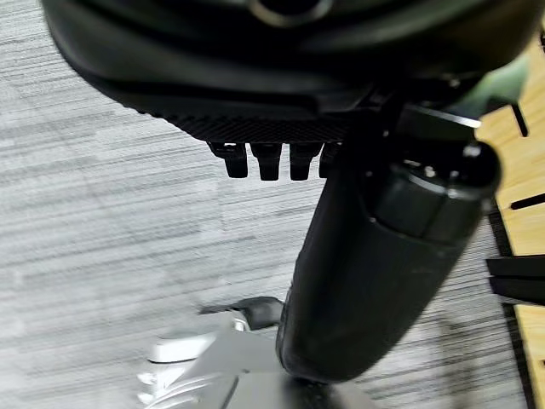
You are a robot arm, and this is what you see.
> Taking 2 cm as the threshold, is the spot at (x=480, y=59) beyond it from the camera?
Yes.
> Please estimate how far the spot at (x=3, y=220) lies from the spot at (x=480, y=59). (in centimeters) Number only.
94.6
> please estimate depth for the spot at (x=132, y=227)
(in centimeters) Number only.
64.5
> Depth of the spot at (x=35, y=245) from the viewer in centimeters? Number only.
62.6
> Need to know if the spot at (x=231, y=144) is further from the camera than the spot at (x=479, y=331).
No.
> In this picture, how far from the camera is the spot at (x=3, y=220) in centimeters? Number only.
63.4
